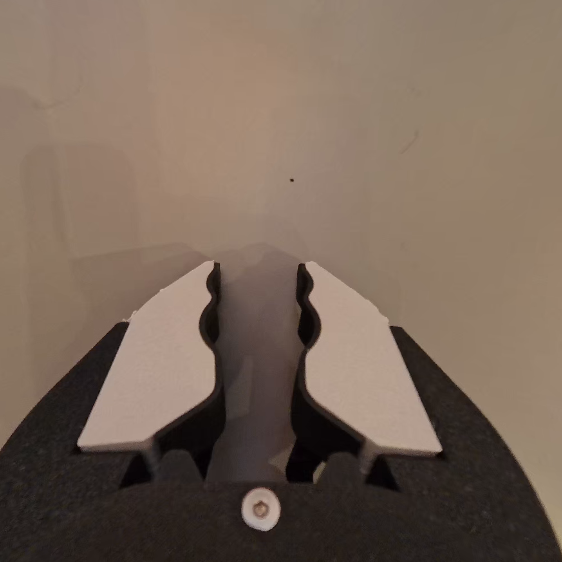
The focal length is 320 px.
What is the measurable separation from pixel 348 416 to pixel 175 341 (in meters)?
0.05

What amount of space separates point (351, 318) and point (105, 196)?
5.14 inches

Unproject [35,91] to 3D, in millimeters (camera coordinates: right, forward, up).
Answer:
(-128, 158, 98)

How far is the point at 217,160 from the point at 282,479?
0.489ft

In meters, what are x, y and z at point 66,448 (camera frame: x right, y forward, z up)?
(-0.042, 0.057, -0.032)

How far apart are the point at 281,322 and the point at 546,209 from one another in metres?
0.14

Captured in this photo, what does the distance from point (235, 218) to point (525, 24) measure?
0.19 m

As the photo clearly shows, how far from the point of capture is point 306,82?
0.17 m

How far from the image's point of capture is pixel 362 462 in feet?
0.21

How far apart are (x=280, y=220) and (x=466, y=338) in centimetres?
10.0

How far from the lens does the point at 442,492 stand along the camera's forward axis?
2.22 inches

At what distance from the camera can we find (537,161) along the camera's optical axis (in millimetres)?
166

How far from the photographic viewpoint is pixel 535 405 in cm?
14.2

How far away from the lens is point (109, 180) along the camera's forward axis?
0.15m

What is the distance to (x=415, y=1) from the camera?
0.598ft

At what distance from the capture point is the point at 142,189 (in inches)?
5.96

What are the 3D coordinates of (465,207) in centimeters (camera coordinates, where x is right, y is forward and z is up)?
(8.7, 15.9, 3.5)

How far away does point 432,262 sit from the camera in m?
0.15
